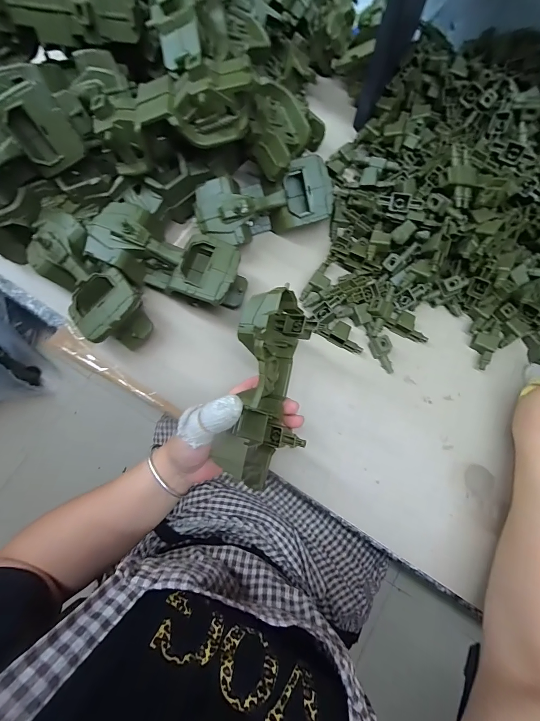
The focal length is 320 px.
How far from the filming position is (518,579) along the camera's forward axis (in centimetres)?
30.7

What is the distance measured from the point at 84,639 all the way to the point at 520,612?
355 mm

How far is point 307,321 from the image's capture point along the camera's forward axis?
324mm

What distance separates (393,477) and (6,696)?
35.2cm

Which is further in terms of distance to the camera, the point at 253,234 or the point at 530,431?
the point at 253,234

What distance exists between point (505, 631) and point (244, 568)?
25.0cm

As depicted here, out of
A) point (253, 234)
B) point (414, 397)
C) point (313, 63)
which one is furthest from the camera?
point (313, 63)

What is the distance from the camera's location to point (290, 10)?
451mm

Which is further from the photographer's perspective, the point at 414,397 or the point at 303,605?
the point at 414,397

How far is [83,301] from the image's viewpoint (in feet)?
1.24

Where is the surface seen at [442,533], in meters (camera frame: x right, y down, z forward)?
(0.195, 0.196, 0.366)

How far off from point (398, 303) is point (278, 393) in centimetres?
21.5

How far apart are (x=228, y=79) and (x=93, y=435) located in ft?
3.78

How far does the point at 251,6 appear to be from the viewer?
409 millimetres

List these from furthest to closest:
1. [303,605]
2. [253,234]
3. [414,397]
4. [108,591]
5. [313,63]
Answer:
[313,63] → [253,234] → [414,397] → [303,605] → [108,591]

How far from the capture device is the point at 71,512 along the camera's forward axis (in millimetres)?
322

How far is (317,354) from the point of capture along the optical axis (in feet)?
1.35

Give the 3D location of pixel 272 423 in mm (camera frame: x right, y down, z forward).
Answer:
(3, 62, 321)

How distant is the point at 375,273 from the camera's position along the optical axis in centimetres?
42.9

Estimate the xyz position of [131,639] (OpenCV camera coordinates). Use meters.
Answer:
(-0.091, 0.183, 0.212)

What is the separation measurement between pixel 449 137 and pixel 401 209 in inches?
5.41

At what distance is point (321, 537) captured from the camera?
0.49m
